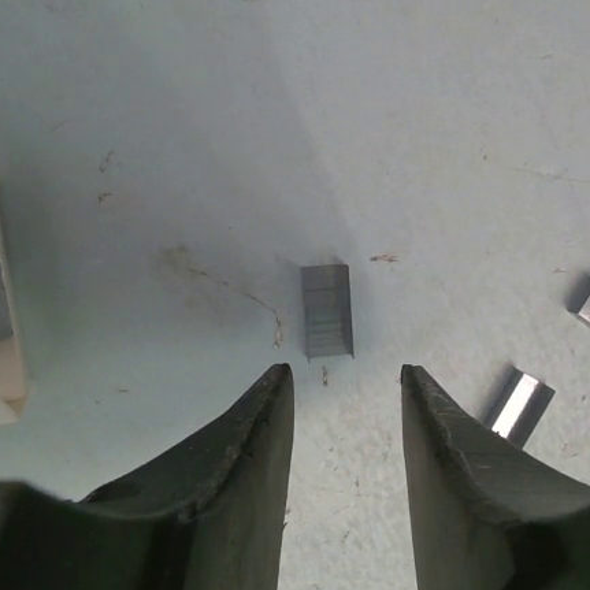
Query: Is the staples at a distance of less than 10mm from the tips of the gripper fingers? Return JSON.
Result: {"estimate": false}
